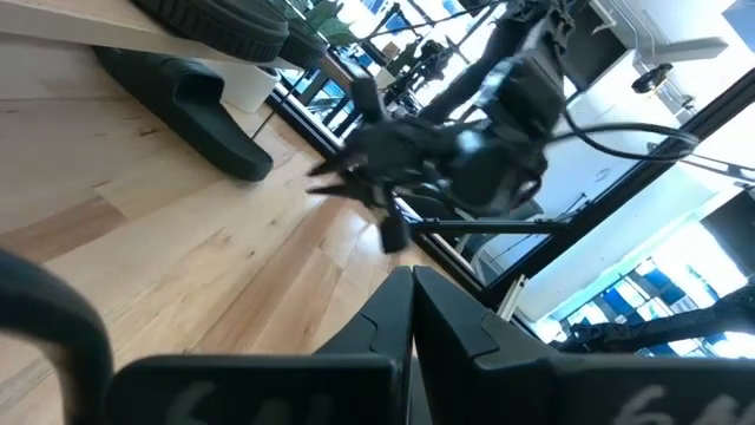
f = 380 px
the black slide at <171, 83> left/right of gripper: left
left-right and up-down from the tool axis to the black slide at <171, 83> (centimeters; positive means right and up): (-23.4, 5.1)
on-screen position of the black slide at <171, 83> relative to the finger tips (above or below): above
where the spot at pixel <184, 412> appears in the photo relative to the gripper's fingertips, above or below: below
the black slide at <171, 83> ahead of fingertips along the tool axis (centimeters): 33.1
